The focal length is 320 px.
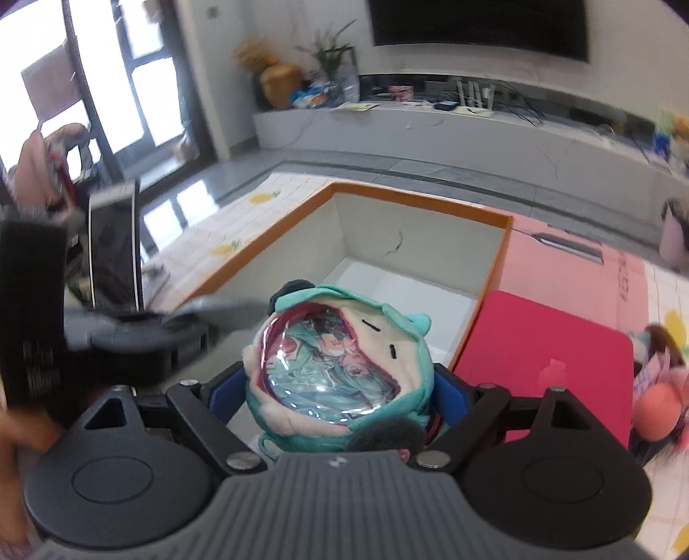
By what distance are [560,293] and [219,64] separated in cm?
252.7

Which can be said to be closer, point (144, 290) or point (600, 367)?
point (600, 367)

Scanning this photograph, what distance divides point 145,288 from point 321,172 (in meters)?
1.44

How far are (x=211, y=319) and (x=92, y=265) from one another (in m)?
0.38

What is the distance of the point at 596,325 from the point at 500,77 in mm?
1716

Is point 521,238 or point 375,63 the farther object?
point 375,63

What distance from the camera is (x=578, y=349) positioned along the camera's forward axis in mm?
156

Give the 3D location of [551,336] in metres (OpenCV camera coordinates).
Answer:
(0.132, 0.029, 0.168)

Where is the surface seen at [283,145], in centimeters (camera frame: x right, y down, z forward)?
(-40.1, -105.2, 216.9)

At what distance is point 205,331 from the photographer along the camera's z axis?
17.7 centimetres

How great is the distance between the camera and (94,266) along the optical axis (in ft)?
1.30

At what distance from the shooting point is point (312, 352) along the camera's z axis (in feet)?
0.41

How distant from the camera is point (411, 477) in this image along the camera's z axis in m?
0.05

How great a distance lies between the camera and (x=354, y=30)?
4.887 ft

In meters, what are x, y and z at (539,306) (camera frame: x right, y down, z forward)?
(0.133, 0.011, 0.185)

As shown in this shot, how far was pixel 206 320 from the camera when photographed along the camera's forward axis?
0.19m

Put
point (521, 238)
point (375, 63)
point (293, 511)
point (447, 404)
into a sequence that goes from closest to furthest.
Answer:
point (293, 511), point (447, 404), point (521, 238), point (375, 63)

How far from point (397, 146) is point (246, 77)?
1.38 metres

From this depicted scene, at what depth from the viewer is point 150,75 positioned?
2.18m

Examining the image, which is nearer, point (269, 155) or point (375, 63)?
point (375, 63)

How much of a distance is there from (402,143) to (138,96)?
8.353ft

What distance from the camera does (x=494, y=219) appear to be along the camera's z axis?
0.906 feet

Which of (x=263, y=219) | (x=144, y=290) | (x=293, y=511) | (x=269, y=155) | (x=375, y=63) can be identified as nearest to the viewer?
(x=293, y=511)
